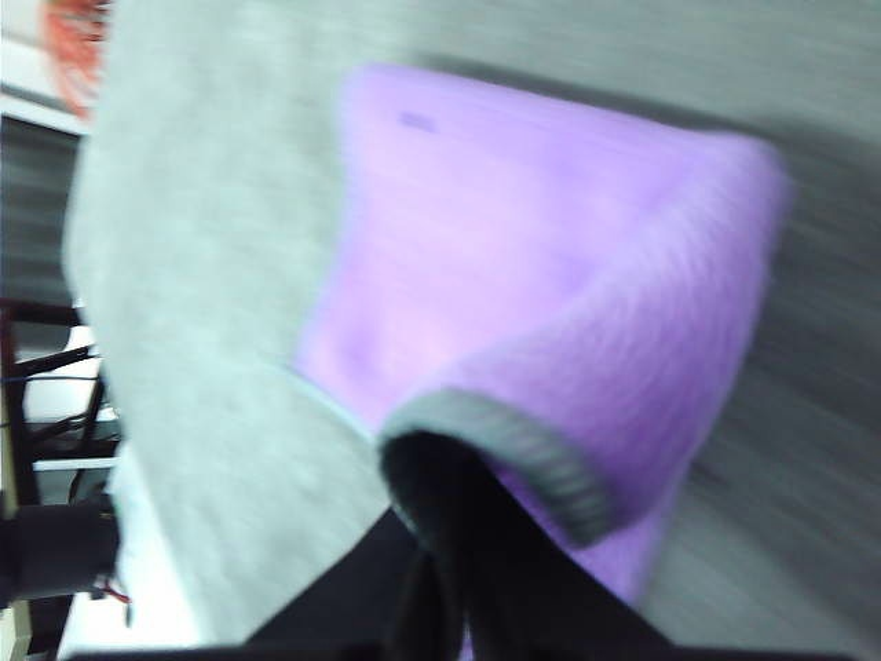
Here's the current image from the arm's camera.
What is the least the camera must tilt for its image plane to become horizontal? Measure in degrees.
49 deg

